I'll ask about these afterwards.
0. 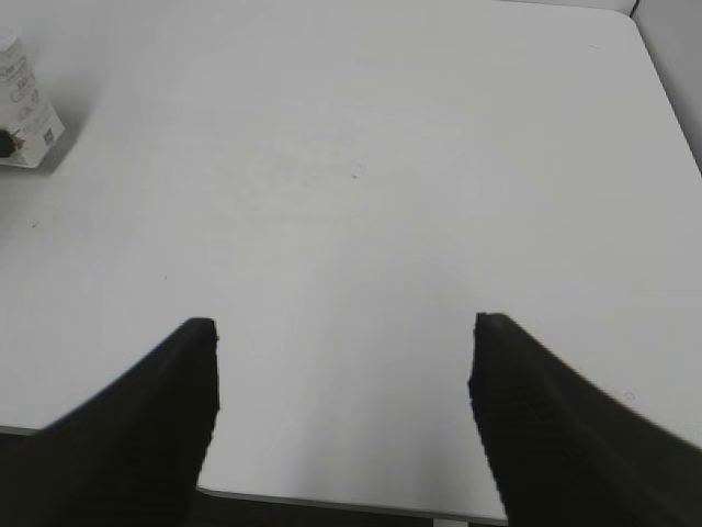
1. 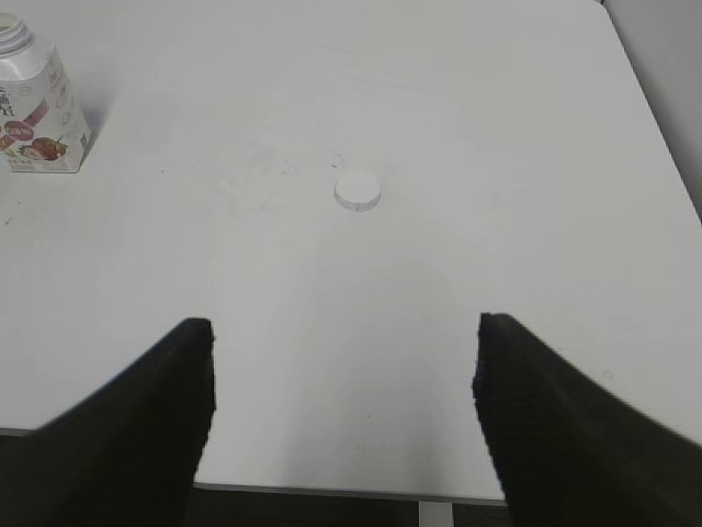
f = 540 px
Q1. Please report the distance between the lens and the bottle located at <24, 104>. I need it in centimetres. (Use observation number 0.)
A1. Approx. 39.4 cm.

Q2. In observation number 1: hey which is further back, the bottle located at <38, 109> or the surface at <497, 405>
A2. The bottle located at <38, 109>.

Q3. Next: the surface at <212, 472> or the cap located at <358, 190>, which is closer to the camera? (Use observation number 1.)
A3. The surface at <212, 472>.

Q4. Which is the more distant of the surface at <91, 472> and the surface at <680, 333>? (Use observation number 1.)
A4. The surface at <680, 333>.

